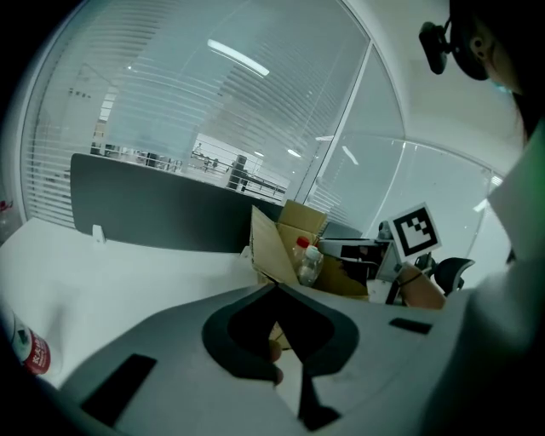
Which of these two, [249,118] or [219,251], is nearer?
[249,118]

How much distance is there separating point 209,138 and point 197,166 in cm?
9.9

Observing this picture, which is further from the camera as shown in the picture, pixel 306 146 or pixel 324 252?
pixel 306 146

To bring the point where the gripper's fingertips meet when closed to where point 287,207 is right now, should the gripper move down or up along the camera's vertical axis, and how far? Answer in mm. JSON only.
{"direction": "up", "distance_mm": 91}

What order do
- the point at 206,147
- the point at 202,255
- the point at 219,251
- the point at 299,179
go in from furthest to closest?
the point at 299,179
the point at 219,251
the point at 202,255
the point at 206,147

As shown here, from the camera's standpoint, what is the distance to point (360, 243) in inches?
7.02

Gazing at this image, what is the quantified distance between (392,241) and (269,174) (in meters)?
0.451

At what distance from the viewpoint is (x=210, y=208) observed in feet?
1.234

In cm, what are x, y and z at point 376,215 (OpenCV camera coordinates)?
(124.7, -3.3, 131.9)

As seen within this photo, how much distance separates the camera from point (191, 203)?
1.110ft

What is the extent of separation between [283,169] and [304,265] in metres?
0.393

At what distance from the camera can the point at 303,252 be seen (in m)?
0.320

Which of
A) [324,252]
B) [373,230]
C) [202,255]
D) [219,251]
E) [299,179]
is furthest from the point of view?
[373,230]

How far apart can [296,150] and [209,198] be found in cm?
39.2

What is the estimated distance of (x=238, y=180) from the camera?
0.448 meters

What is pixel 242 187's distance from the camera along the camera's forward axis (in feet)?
1.529

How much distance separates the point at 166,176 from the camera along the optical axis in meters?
0.273

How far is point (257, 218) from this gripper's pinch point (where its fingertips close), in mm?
225

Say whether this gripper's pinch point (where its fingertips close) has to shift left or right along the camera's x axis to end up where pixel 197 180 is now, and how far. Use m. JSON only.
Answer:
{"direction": "left", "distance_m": 0.223}

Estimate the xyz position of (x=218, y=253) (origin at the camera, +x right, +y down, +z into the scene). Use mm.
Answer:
(-215, 135, 464)

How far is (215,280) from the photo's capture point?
0.348m

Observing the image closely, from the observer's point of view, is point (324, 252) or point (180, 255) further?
point (180, 255)

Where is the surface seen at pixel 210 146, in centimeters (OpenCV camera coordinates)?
(-20.4, -23.4, 35.7)

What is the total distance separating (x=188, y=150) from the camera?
331mm

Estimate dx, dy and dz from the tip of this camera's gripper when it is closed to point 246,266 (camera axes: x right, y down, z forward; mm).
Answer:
(-115, 130, 363)

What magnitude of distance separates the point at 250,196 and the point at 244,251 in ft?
0.752

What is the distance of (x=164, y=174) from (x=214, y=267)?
0.320m
